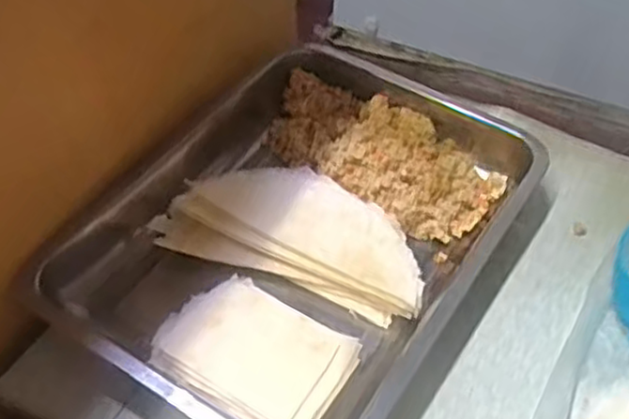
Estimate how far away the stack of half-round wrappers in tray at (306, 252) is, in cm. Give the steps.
Endpoints: (155, 216), (419, 312)
Physical span ≈ 21.5 cm
Span in pixels = √((419 − 155)² + (312 − 216)²) = 281 px
Focal length ≈ 700 px
Distance = focal length × physical span / span in pixels = 700 × 21.5 / 281 = 53.6 cm
